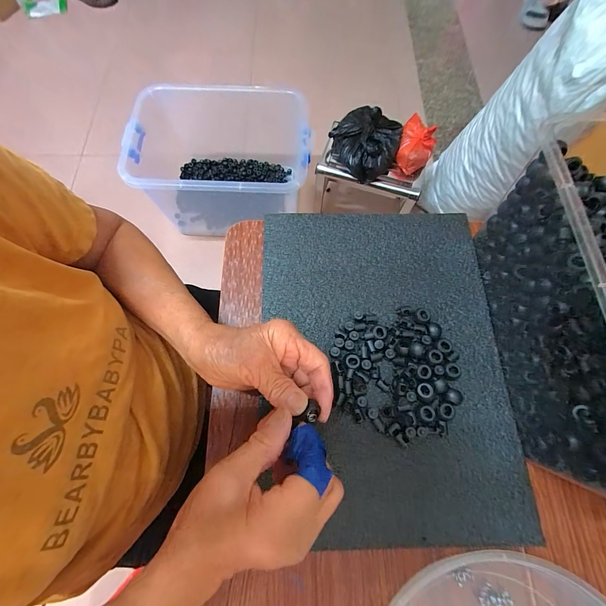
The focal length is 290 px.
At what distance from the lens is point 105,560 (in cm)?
28.4

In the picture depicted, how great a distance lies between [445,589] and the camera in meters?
0.245

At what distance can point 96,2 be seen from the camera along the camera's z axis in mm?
1349

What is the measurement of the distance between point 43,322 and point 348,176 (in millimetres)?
767

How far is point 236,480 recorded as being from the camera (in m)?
0.180

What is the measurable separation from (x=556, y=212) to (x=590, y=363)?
0.117 m

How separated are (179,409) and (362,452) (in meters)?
0.200

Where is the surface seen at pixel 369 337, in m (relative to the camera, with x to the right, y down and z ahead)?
(0.069, 0.036, 0.298)

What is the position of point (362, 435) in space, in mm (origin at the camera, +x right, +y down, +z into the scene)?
(56, 126, 275)

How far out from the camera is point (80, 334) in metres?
0.225

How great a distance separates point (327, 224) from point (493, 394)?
0.835 ft

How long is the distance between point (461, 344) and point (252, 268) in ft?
0.806

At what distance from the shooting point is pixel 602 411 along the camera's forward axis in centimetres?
19.6

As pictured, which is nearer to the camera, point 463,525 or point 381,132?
point 463,525

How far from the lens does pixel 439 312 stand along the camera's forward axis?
317 millimetres

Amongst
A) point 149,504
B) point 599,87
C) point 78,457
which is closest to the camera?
point 78,457

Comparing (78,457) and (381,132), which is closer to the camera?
(78,457)

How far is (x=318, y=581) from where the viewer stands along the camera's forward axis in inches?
9.74

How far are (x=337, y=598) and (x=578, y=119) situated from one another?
2.364ft

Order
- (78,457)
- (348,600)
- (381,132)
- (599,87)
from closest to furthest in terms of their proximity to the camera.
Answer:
(78,457)
(348,600)
(599,87)
(381,132)

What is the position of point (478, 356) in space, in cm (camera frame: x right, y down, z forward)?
(18.4, 5.6, 30.3)

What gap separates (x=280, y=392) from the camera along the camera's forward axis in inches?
8.86

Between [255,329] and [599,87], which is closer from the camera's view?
[255,329]
